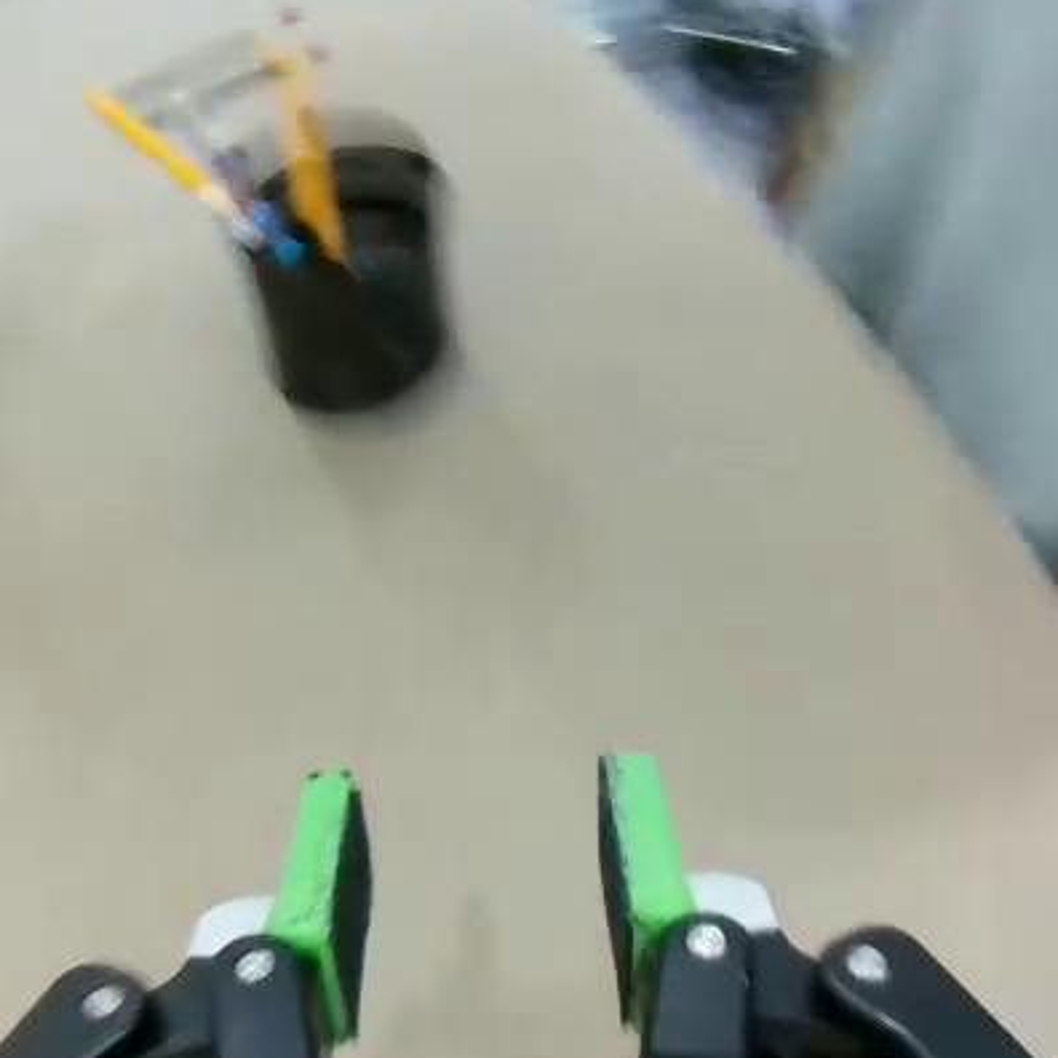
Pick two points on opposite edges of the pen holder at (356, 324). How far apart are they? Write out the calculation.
Actual span ≈ 6.9 cm
Edge pixels: (256, 285), (437, 272)
Span in pixels = √((437 − 256)² + (285 − 272)²) = 181 px
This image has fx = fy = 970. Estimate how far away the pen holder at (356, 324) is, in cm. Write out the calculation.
Depth = focal length × actual span ÷ span in pixels = 970 × 6.9 ÷ 181 = 37.0 cm
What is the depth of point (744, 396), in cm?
39.5
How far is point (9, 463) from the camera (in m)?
0.399
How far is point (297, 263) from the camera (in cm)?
32.5
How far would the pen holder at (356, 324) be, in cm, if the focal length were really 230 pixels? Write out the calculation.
Depth = focal length × actual span ÷ span in pixels = 230 × 6.9 ÷ 181 = 8.8 cm
